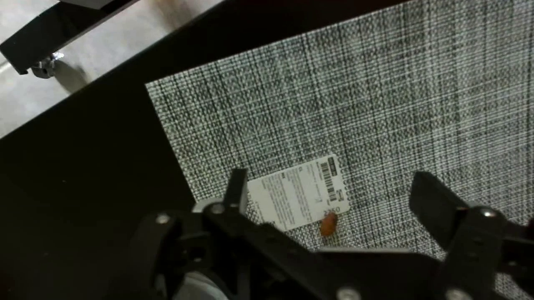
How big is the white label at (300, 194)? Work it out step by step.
Physical size ≈ 6.2 cm
Endpoints: (254, 209), (342, 182)
Apparent size = sqrt((342 - 254)^2 + (209 - 182)^2) = 92 px
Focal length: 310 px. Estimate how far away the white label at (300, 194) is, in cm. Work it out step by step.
Distance = focal length * physical size / apparent size = 310 * 6.2 / 92 = 20.9 cm
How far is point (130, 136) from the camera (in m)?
0.180
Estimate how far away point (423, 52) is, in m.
0.183
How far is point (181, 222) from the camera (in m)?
0.115
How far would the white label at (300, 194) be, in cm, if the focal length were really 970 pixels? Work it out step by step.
Distance = focal length * physical size / apparent size = 970 * 6.2 / 92 = 65.4 cm
